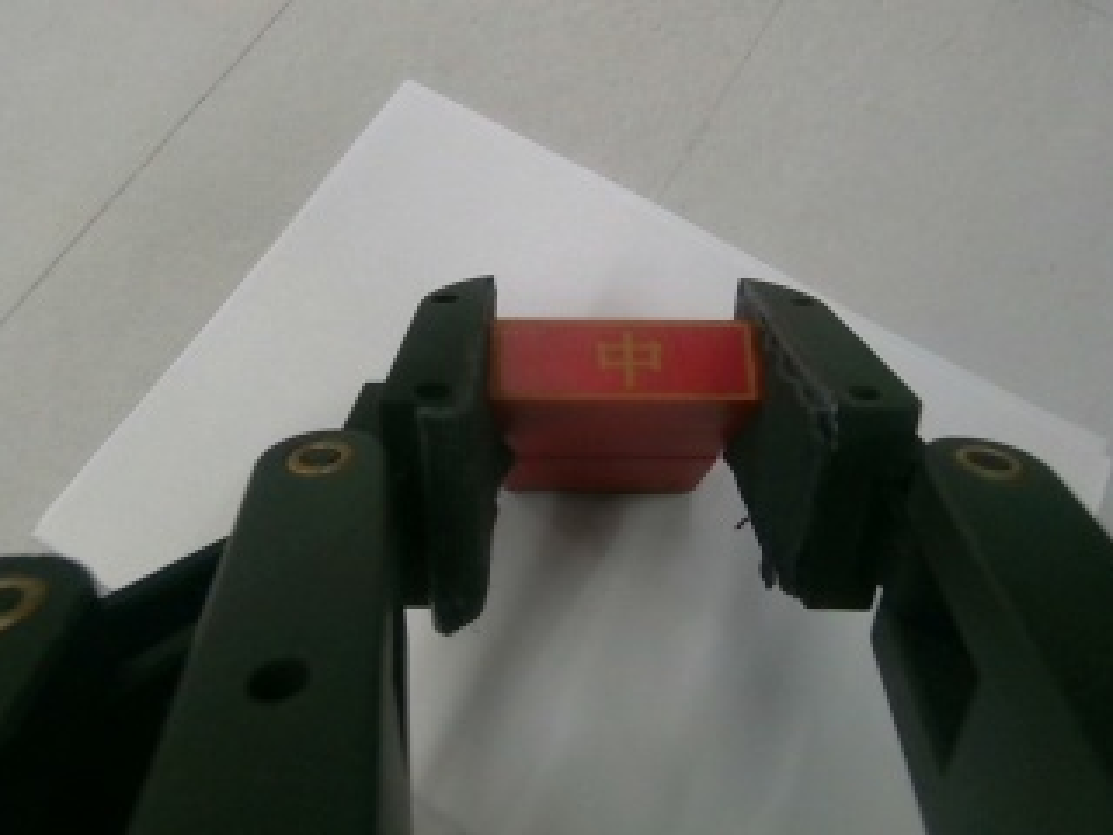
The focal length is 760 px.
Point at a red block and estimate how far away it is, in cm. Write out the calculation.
Pixel: (620, 394)
Edge pixels: (495, 405), (753, 405)
Size in pixels = 753 - 495 = 258 px
Physical size ≈ 2.9 cm
Distance = focal length × physical size / size in pixels = 760 × 2.9 / 258 = 8.5 cm
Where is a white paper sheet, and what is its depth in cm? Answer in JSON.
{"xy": [648, 704], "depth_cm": 11.9}
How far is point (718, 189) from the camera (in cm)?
15.0
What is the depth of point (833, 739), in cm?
11.8
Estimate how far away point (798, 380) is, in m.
0.081
